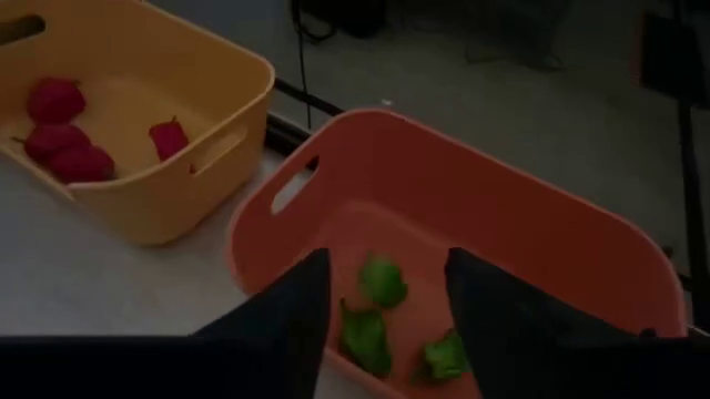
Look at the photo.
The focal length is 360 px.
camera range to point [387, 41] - 178 cm
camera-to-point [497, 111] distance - 157 cm
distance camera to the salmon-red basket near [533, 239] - 22 cm
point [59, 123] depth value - 27 cm
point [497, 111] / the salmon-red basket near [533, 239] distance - 149 cm
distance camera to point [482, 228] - 24 cm
